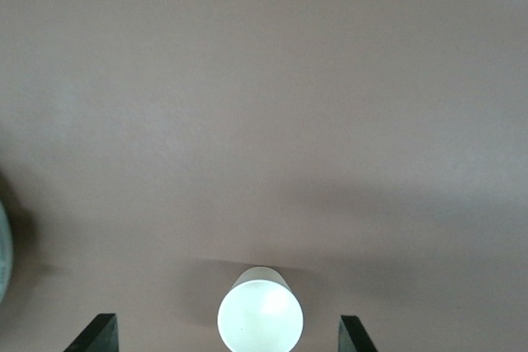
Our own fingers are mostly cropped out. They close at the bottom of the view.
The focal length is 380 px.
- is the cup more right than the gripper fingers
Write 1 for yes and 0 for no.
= 1
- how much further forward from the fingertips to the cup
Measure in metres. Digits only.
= 0.177
